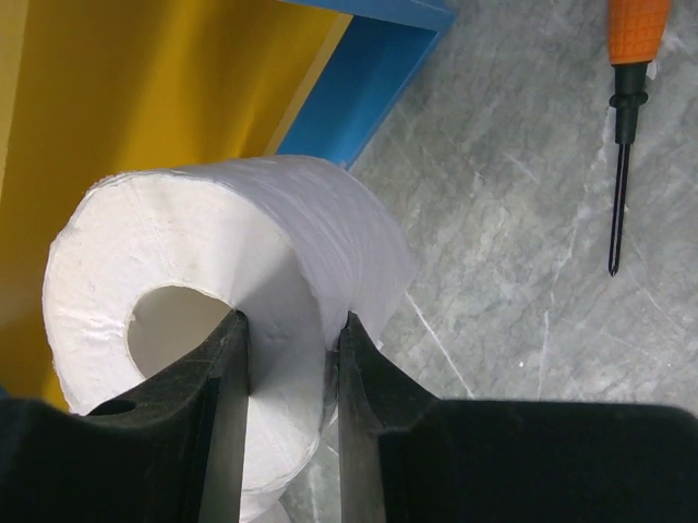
Tell me how far it is between the spot at pixel 293,342 and the spot at pixel 351,255. Use centimetres. Answer in JSON.
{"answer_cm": 3.9}
Tell me how far it is between the spot at pixel 574,167 and the spot at pixel 119,138. Use centimetres. Answer in JSON.
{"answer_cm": 26.8}
Tell me how far it is between the spot at pixel 91,333 and the spot at pixel 36,123. Use centimetres. Answer in JSON.
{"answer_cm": 21.3}
